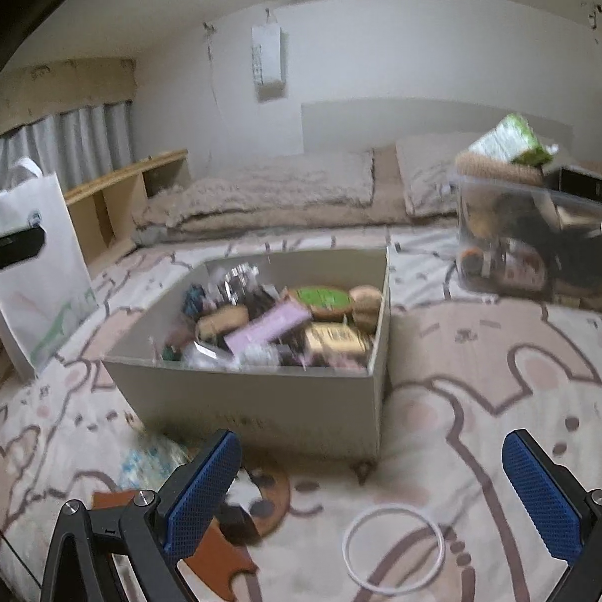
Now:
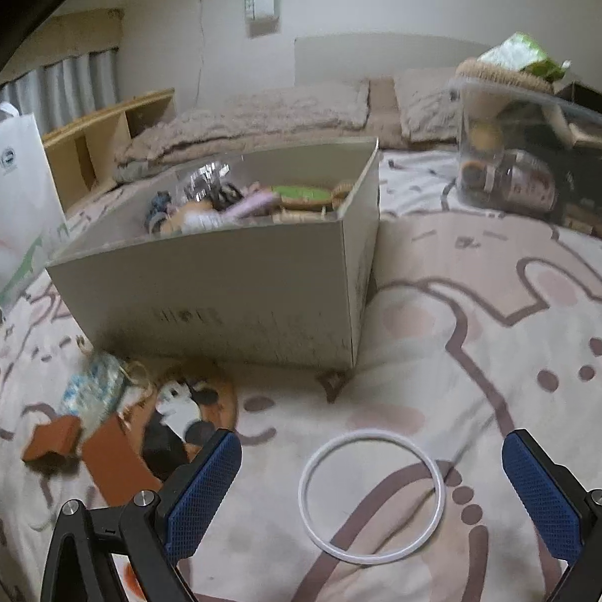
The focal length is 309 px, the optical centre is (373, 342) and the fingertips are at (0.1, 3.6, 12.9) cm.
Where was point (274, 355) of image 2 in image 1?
[318, 450]
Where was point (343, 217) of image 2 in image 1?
[373, 371]
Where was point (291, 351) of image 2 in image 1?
[331, 448]
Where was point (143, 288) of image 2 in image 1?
[206, 399]
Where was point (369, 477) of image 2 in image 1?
[392, 536]
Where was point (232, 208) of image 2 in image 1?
[269, 320]
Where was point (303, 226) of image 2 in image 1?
[343, 378]
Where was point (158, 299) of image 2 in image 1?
[220, 407]
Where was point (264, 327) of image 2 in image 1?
[311, 433]
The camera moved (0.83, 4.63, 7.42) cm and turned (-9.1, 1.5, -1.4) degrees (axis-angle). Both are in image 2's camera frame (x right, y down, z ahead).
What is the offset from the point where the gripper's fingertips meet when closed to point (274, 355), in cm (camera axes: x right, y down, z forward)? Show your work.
Match in image 1: (318, 450)
Lens distortion: too large to triangulate
Depth: about 21.0 cm
Right of the camera: about -7.0 cm
Down from the camera: about 0.9 cm
Offset = (right, down, depth) - fingertips = (-7.0, 0.9, 21.0) - (0.1, 3.6, 12.9) = (-7.1, -2.7, 8.1) cm
Would closing now pinch that exact spot? no
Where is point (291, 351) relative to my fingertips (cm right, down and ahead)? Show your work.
Match in image 1: (331, 448)
Lens distortion: too large to triangulate
Depth: about 20.5 cm
Right of the camera: about -5.6 cm
Down from the camera: about 0.6 cm
Offset = (right, down, depth) - fingertips = (-5.6, 0.6, 20.5) - (0.1, 3.6, 12.9) = (-5.7, -3.0, 7.6) cm
Would closing now pinch that exact spot? no
